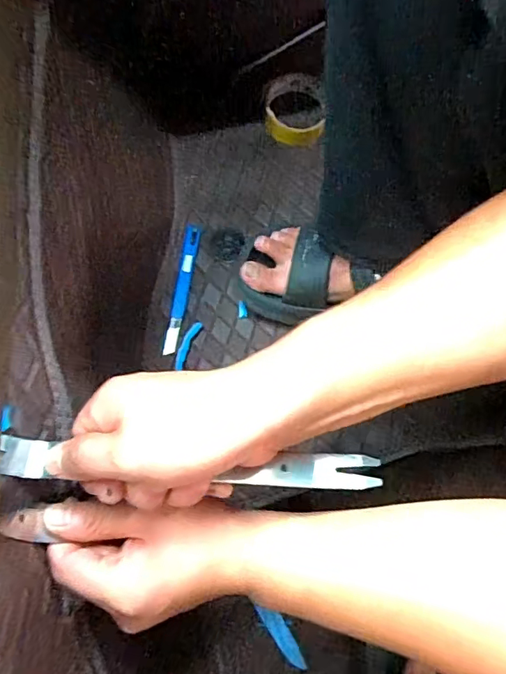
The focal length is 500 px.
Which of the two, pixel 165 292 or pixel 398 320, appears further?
pixel 165 292

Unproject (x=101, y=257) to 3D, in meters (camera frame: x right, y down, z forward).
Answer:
(-0.165, -0.086, 0.542)

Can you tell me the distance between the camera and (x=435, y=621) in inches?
10.61

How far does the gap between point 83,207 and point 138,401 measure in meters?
0.343

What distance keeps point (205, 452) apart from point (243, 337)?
33.2cm

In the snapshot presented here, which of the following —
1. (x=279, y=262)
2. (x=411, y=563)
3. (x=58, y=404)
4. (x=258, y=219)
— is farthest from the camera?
(x=258, y=219)

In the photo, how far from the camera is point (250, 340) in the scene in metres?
0.577

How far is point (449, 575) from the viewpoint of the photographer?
27.7 cm

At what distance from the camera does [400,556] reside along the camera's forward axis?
290 mm

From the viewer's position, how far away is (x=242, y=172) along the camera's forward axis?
2.040 feet

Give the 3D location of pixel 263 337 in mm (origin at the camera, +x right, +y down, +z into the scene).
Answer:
(12, 0, 577)

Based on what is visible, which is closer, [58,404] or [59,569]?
[59,569]

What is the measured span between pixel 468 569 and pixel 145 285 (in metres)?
0.420

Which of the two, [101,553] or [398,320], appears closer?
[398,320]

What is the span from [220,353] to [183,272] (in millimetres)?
104

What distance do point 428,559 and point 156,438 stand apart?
0.171 metres

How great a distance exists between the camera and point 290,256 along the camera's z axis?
0.549 meters

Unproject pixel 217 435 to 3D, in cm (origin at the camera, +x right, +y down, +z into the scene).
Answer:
(-1.8, 5.1, 25.5)

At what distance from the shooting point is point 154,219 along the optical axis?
56.5 cm

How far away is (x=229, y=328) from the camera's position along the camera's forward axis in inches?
22.82

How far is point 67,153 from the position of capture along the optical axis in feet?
1.676

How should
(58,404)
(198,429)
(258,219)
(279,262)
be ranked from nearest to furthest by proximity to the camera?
(198,429), (58,404), (279,262), (258,219)

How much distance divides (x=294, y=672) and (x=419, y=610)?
33.1 centimetres
